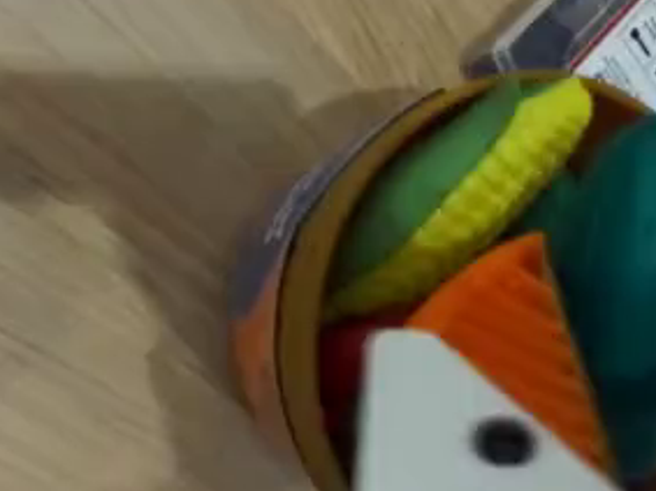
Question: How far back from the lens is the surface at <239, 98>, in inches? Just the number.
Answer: 10.8

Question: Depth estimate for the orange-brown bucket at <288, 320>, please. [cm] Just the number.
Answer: 17.7

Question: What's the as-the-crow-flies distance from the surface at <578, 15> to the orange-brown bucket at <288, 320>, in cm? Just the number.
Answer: 18.6

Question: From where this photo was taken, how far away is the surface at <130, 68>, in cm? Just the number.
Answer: 26.2

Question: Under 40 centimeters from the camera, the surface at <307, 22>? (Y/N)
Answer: Y

